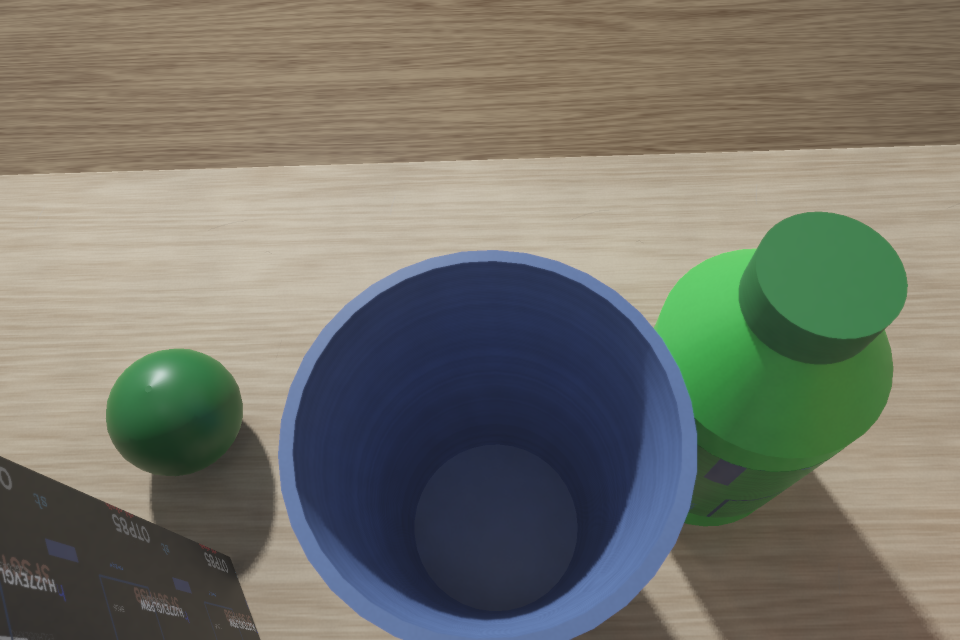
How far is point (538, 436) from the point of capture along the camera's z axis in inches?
9.46

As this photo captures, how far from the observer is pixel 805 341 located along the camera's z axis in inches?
5.80

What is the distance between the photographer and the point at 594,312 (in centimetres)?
17.0

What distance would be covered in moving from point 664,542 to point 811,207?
208 mm

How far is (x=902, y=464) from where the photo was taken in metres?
0.251

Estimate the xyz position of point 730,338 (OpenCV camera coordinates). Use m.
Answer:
(0.056, 0.004, 0.165)

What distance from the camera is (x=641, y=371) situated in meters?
0.166

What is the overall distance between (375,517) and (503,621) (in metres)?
0.045

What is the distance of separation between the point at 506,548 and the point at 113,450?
14.6 centimetres

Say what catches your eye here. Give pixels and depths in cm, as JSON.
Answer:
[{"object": "ball", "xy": [174, 412], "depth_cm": 22.7}, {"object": "bottle", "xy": [782, 355], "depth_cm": 15.6}]

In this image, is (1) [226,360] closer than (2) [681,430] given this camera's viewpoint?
No

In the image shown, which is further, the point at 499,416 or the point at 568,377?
the point at 499,416

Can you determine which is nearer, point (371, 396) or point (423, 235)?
point (371, 396)

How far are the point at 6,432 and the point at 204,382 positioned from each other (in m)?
0.095

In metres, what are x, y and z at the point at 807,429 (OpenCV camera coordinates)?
(0.074, 0.025, 0.165)

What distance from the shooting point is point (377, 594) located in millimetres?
149

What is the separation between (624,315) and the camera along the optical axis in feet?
0.530

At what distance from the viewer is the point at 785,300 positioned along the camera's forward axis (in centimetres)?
14.7
